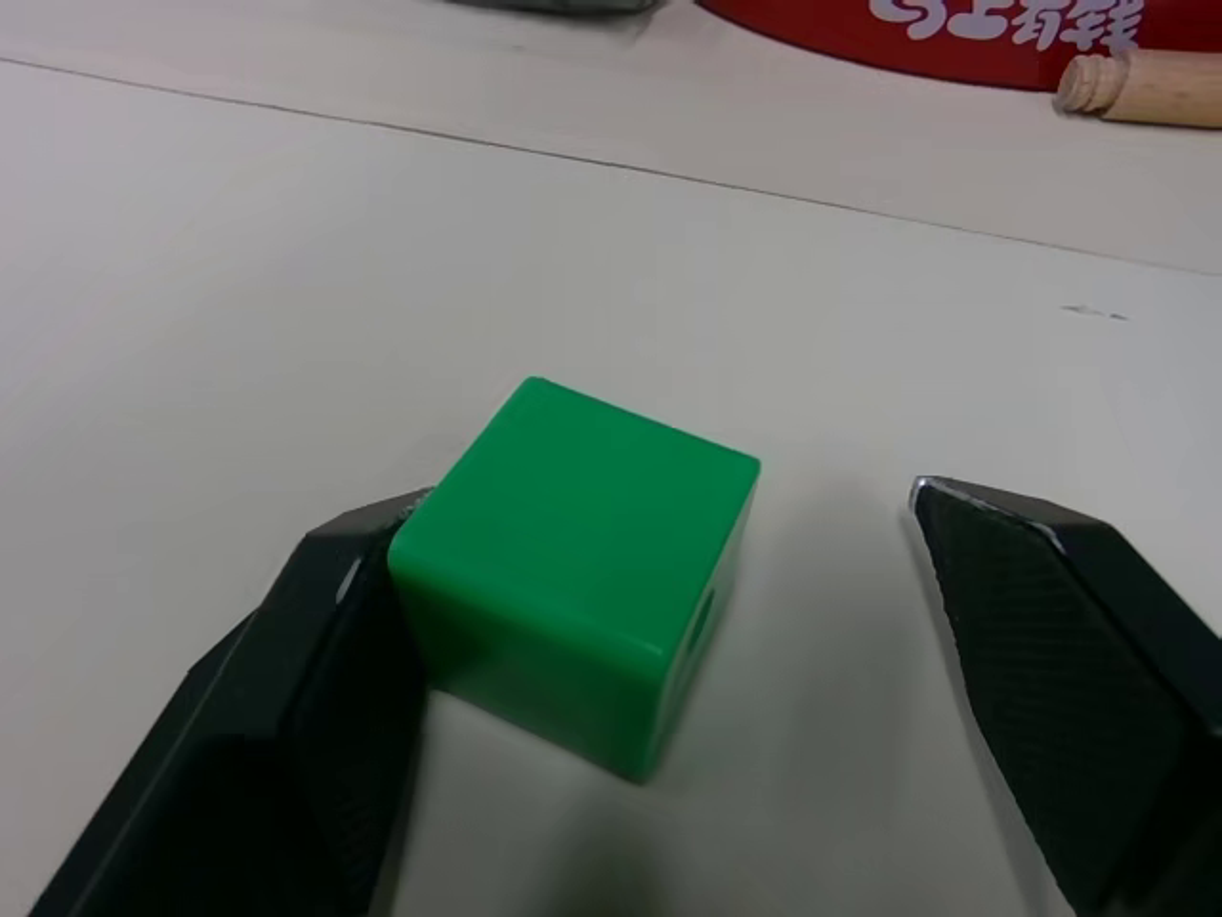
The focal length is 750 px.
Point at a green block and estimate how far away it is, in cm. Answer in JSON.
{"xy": [562, 572], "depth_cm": 7.1}
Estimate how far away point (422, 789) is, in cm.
8.3
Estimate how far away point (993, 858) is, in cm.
8.0
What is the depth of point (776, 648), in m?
0.095
